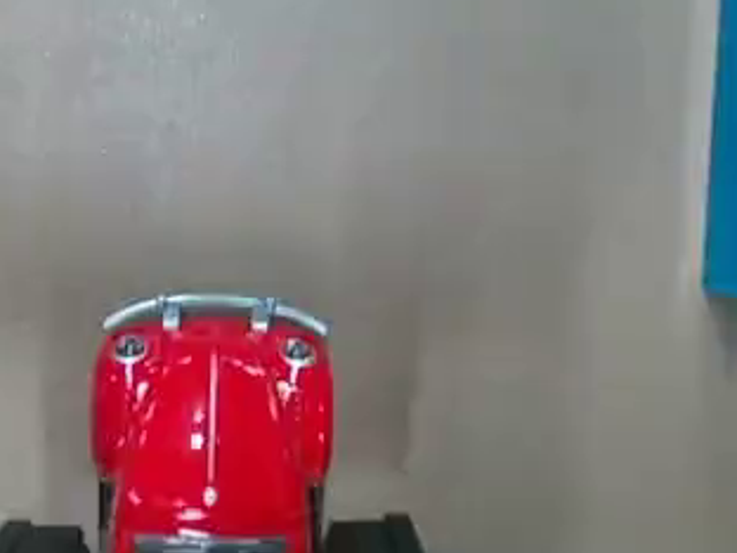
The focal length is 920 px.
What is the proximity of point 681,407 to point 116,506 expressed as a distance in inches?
4.74

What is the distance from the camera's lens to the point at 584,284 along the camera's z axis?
0.197 m

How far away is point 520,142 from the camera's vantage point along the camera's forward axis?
7.55 inches

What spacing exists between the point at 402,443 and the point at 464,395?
16 millimetres

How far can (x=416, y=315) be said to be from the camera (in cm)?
19.2

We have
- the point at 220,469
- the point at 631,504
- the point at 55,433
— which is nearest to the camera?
the point at 220,469

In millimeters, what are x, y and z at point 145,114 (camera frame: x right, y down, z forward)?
(-45, -32, 179)

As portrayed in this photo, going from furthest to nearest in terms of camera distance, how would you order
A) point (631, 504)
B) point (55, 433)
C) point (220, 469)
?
1. point (631, 504)
2. point (55, 433)
3. point (220, 469)

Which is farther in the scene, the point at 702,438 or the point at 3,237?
the point at 702,438

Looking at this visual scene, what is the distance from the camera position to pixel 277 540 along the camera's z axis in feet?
0.519

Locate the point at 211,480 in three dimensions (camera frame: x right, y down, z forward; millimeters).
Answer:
(-27, 35, 157)

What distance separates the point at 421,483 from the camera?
0.641 feet

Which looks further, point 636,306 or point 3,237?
point 636,306

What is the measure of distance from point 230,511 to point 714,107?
0.128 metres

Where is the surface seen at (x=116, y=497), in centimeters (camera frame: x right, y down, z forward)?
(-4.5, 3.9, 15.8)

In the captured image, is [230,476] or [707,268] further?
[707,268]

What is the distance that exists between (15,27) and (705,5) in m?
0.140

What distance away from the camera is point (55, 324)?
0.180 meters

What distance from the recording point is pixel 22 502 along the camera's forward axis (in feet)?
0.597

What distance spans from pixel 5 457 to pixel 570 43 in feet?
0.470

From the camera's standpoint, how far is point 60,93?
175mm

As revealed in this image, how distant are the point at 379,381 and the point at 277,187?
45 millimetres

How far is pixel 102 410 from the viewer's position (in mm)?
162
